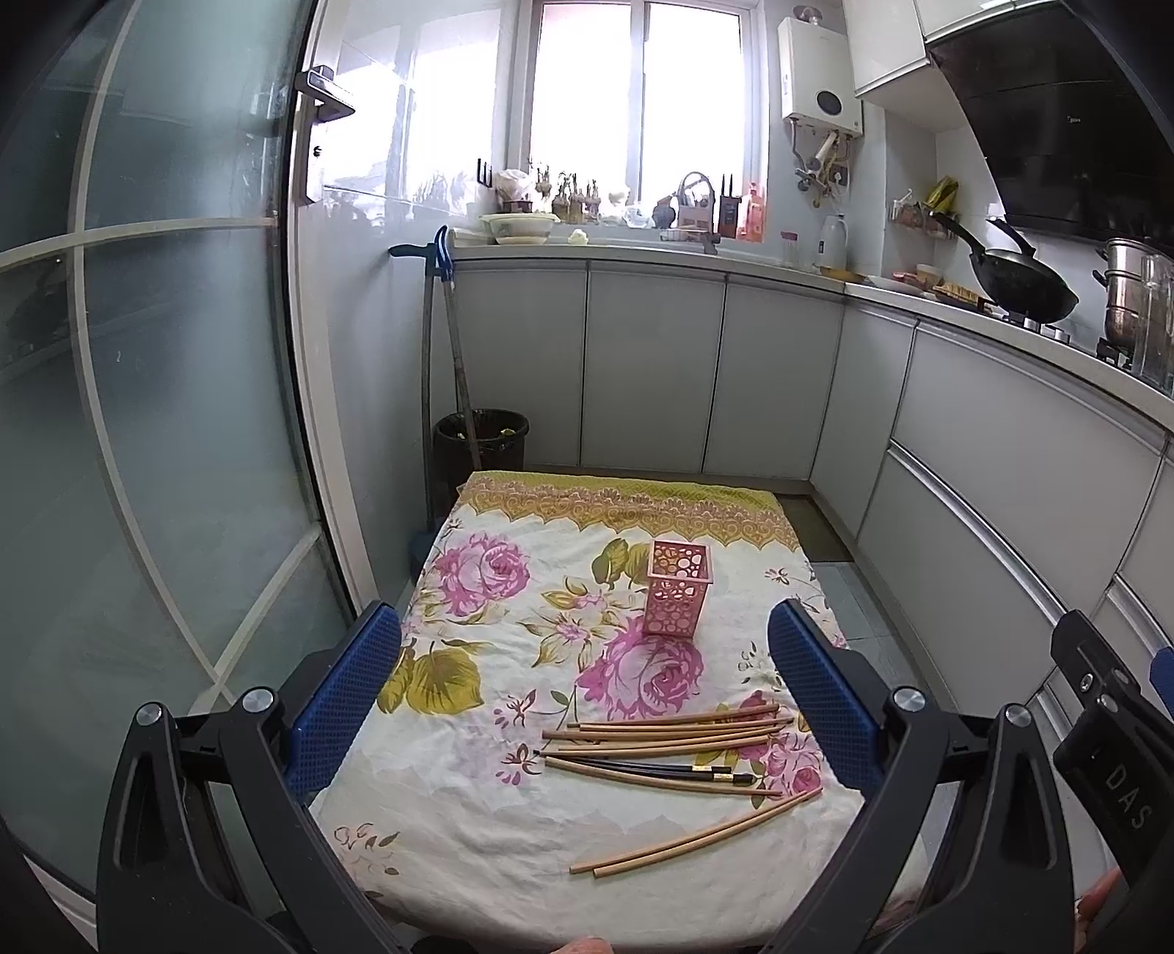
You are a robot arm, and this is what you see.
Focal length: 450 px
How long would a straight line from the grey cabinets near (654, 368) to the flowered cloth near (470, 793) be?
About 1216 mm.
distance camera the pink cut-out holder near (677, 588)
About 516 mm.
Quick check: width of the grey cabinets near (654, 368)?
About 401 mm.
